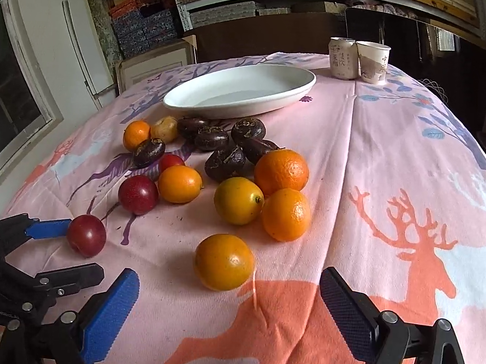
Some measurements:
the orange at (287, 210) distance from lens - 0.143 m.
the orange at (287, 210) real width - 0.034 m.
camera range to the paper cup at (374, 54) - 0.286 m.
